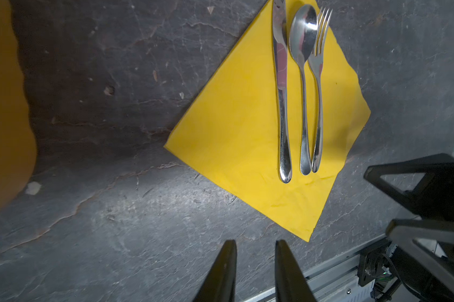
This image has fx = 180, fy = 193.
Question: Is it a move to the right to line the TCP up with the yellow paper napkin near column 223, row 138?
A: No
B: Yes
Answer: A

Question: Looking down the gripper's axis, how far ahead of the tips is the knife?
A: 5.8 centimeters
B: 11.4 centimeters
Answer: B

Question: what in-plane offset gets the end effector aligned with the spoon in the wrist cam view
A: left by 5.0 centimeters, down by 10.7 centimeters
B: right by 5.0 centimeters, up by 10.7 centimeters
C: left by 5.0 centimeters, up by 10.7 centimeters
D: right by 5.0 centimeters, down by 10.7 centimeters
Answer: B

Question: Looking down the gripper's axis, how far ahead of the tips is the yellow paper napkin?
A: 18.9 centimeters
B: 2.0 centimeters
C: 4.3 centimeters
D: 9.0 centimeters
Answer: D

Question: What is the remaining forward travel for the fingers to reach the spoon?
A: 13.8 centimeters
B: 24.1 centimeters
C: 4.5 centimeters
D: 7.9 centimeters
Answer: A

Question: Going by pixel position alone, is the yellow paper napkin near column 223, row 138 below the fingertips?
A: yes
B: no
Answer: B

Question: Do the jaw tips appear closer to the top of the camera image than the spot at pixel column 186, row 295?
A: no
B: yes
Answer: B

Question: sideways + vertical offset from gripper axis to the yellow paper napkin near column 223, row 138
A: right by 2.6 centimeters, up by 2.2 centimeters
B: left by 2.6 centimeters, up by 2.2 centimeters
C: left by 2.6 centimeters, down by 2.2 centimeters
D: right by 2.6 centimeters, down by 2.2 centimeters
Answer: B

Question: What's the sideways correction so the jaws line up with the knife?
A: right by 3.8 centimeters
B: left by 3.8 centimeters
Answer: A

